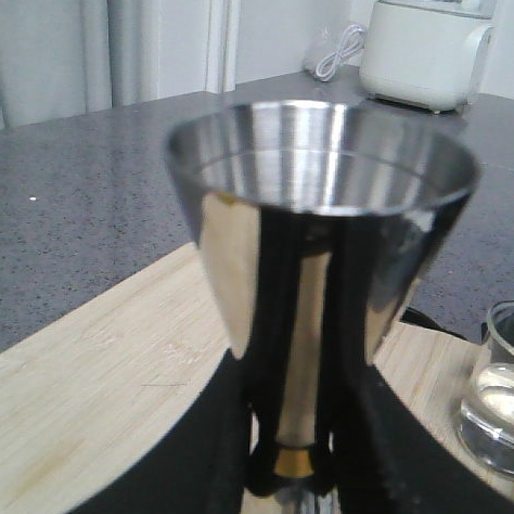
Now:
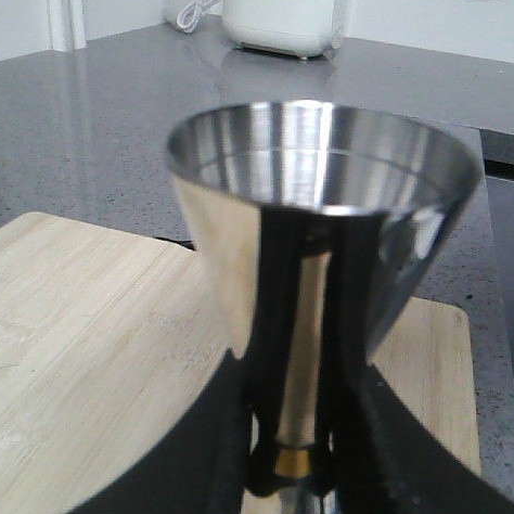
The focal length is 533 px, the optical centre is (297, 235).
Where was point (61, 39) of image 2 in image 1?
[214, 81]
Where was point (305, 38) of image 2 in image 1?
[439, 92]
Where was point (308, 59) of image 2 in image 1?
[441, 113]
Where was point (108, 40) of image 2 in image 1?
[253, 84]
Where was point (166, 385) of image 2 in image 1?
hidden
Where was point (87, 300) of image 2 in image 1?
hidden
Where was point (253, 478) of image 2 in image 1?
on the gripper
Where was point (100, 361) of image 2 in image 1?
hidden
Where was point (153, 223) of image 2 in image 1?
hidden
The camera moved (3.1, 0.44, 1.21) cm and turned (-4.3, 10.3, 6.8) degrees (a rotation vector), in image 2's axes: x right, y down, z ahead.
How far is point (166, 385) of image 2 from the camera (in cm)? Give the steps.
Match in image 1: hidden, so can't triangulate
Estimated depth ≈ 23.0 cm
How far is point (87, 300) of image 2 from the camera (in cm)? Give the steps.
Match in image 1: hidden, so can't triangulate
Estimated depth ≈ 27.3 cm
